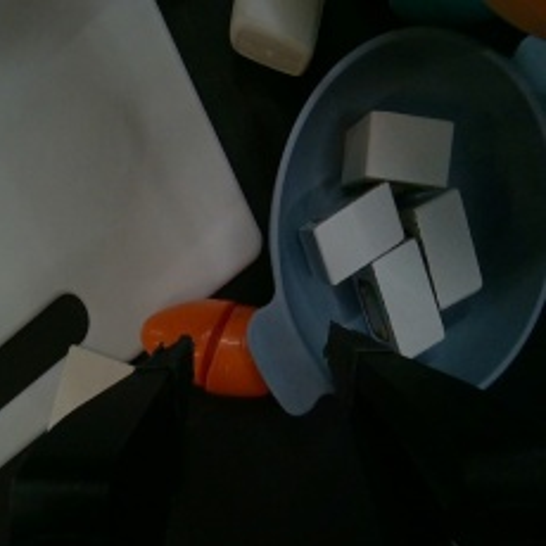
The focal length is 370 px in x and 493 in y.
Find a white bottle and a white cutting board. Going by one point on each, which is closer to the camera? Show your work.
White bottle: at (276, 34), depth ≈ 15.7 cm
White cutting board: at (81, 155), depth ≈ 18.7 cm
Depths: 15.7 < 18.7
Closer: white bottle
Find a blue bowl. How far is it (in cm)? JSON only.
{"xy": [499, 157], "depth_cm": 15.8}
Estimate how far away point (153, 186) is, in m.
0.19
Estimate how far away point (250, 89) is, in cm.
18.7
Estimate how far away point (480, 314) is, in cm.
16.6
